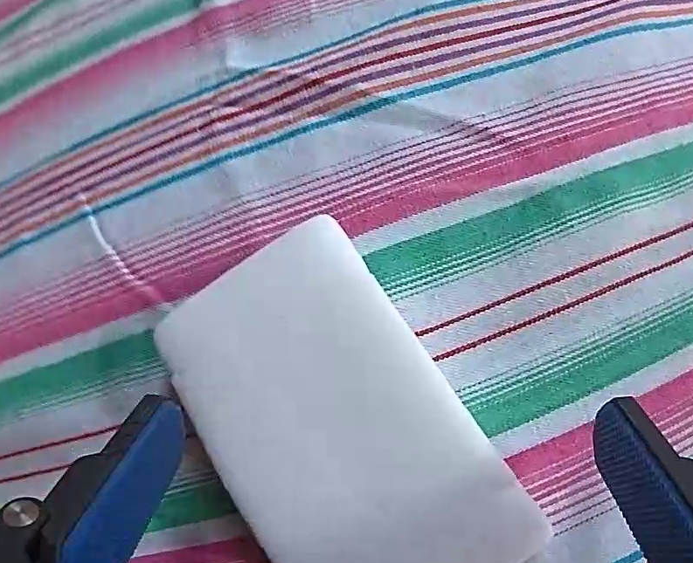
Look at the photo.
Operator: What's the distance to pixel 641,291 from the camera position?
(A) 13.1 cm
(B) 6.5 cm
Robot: (A)
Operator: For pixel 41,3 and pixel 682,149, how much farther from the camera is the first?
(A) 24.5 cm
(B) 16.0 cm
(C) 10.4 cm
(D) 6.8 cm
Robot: (D)
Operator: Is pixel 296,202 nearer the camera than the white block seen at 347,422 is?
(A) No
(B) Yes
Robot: (A)
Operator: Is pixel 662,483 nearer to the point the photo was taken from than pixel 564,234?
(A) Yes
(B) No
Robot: (A)
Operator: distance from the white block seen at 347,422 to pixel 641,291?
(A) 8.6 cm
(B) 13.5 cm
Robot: (A)
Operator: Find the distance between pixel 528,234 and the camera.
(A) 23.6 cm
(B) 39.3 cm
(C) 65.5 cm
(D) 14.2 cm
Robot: (D)
